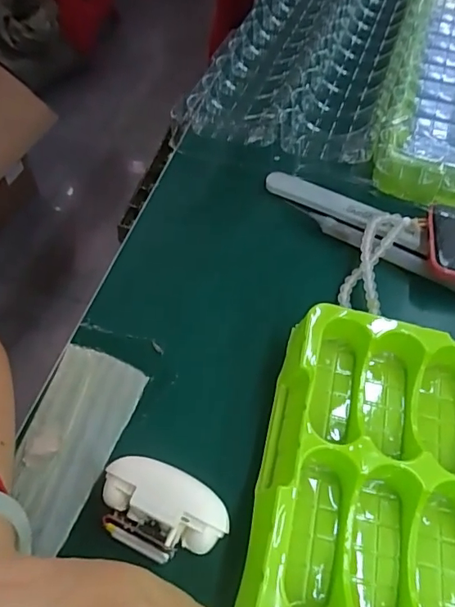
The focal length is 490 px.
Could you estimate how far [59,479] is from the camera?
26.1 centimetres

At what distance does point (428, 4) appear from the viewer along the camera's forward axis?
514 millimetres

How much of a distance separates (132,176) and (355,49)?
136.4 cm

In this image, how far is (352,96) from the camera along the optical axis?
0.420m

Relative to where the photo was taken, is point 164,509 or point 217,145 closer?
point 164,509

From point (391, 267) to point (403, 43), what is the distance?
25.9cm

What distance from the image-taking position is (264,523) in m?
0.223

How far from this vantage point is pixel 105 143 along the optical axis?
1723mm

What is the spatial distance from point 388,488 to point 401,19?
0.471 meters

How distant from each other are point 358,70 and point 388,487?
368 millimetres

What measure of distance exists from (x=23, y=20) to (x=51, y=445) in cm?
180.3

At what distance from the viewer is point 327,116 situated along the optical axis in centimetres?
40.1

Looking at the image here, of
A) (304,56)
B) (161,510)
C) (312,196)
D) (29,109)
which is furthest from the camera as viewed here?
(29,109)

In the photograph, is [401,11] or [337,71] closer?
[337,71]

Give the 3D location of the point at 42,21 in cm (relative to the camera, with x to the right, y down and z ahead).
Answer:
(-62.1, -94.9, 162.9)

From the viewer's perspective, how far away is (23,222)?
5.218ft

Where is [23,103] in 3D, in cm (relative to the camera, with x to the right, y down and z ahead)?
(-50.6, -49.6, 120.5)

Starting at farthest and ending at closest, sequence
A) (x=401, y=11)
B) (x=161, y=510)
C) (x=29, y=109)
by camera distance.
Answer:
(x=29, y=109), (x=401, y=11), (x=161, y=510)

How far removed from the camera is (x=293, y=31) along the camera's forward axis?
1.590 feet

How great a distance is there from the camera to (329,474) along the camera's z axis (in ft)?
0.837

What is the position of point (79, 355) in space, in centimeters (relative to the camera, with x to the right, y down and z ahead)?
(-9.2, 3.2, 30.7)

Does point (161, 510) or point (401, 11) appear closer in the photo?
point (161, 510)

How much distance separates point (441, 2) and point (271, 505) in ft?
1.850
